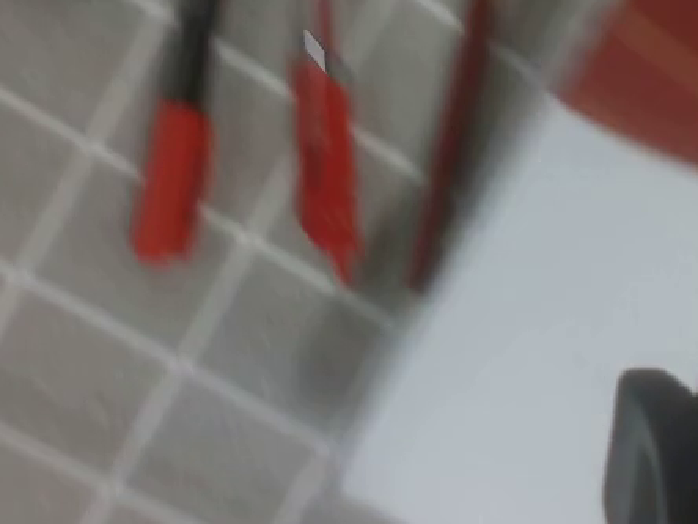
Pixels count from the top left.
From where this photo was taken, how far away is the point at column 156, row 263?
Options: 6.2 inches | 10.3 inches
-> 10.3 inches
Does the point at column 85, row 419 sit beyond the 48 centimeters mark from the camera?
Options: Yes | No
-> No
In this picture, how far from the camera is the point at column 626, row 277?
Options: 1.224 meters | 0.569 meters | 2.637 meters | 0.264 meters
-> 0.264 meters
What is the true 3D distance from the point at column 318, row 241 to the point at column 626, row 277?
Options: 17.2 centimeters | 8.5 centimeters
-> 8.5 centimeters
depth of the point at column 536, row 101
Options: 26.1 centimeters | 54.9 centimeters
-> 26.1 centimeters
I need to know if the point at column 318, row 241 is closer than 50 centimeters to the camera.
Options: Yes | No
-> Yes
